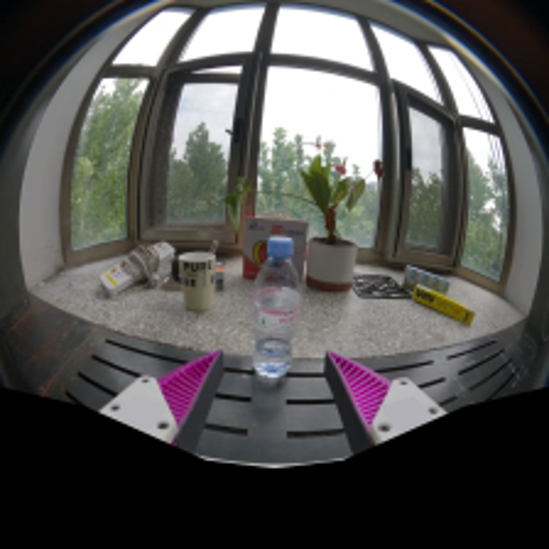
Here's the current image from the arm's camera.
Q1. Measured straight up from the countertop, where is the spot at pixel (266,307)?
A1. 131 mm

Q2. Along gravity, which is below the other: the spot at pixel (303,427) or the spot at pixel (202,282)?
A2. The spot at pixel (303,427)

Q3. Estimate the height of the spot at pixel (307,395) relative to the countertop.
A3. 0 mm

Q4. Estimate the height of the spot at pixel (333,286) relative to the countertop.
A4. 21 mm

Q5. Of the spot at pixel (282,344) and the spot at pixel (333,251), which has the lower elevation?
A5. The spot at pixel (282,344)

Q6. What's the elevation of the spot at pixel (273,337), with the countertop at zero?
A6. 86 mm

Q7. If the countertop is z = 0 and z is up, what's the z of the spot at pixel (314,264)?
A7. 77 mm

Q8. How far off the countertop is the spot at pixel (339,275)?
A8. 58 mm

